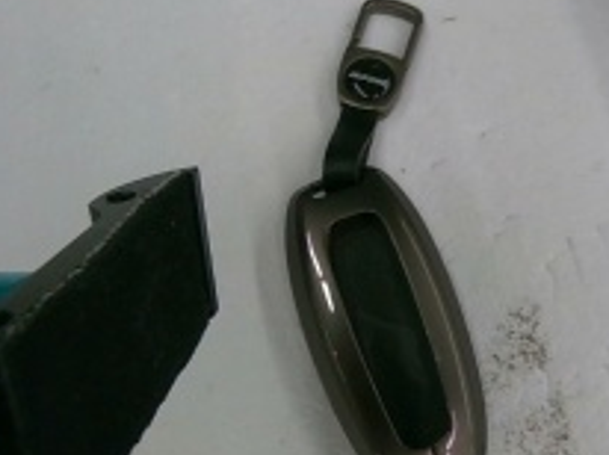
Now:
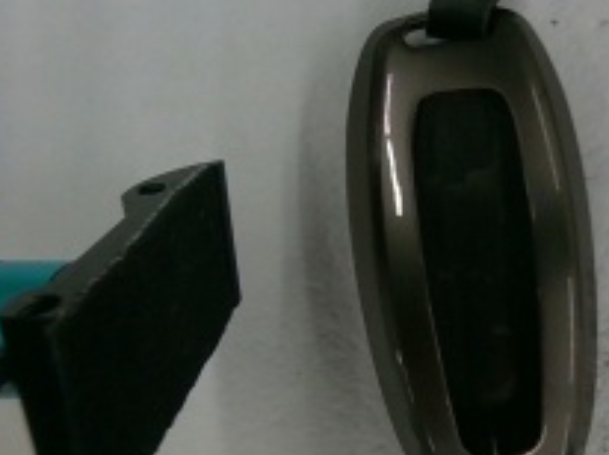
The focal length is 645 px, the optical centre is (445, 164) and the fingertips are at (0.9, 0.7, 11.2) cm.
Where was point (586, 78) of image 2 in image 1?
[431, 198]
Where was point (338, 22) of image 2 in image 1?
[268, 199]
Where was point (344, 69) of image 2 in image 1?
[277, 226]
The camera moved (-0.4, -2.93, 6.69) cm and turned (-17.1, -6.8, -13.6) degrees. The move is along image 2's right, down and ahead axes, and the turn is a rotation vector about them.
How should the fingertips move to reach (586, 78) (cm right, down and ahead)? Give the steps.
Same point in image 1: (431, 198)
Lens distortion: small
Corrected for the turn = (431, 198) rotated by (17.1, 6.8, 13.6) degrees = (524, 8)
Disparity in y = 8 - 78 = -70 px
Pixels from centre = 8 - 164 = -156 px
Depth = (focal length * move down - pixels from centre * move ahead) / disparity = (645 * (-2.93) - (-156) * 6.69) / (-70) = (-1889.85 - (-1043.64)) / (-70) = -846.21 / (-70) = 12.1 cm
Right of the camera = (x - centre x) * depth / focal length = (586 - 445) * 12.1 / 645 = 2.6 cm
Down from the camera = (y - centre y) * depth / focal length = (78 - 164) * 12.1 / 645 = -1.6 cm
Offset = (right, down, depth) - fingertips = (2.6, -1.6, 12.1) - (0.9, 0.7, 11.2) = (1.7, -2.3, 0.9) cm
Between the fingers? no
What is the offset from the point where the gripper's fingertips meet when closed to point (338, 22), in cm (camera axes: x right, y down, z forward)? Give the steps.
Same point in image 1: (268, 199)
Lens distortion: small
Corrected for the turn = (268, 199) rotated by (17.1, 6.8, 13.6) degrees = (363, -28)
Disparity in y = -28 - 22 = -50 px
Pixels from centre = -28 - 164 = -192 px
Depth = (focal length * move down - pixels from centre * move ahead) / disparity = (645 * (-2.93) - (-192) * 6.69) / (-50) = (-1889.85 - (-1284.48)) / (-50) = -605.37 / (-50) = 12.1 cm
Right of the camera = (x - centre x) * depth / focal length = (338 - 445) * 12.1 / 645 = -2.0 cm
Down from the camera = (y - centre y) * depth / focal length = (22 - 164) * 12.1 / 645 = -2.7 cm
Offset = (right, down, depth) - fingertips = (-2.0, -2.7, 12.1) - (0.9, 0.7, 11.2) = (-2.9, -3.4, 0.9) cm
Between the fingers? no
